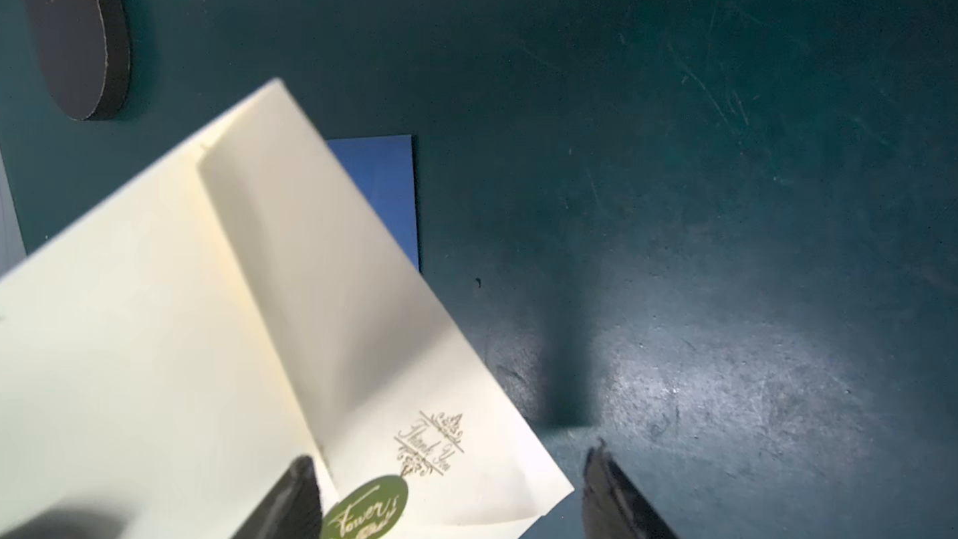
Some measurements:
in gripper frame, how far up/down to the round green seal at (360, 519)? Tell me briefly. The gripper should go 41 mm down.
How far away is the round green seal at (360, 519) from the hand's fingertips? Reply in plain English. Distance from the fingertips to the round green seal at (360, 519): 51 mm.
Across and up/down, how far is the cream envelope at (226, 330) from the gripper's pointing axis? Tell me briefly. Move the gripper 42 mm left and 33 mm up.
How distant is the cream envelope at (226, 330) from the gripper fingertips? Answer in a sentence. Measured at the fingertips, my distance to the cream envelope at (226, 330) is 54 mm.
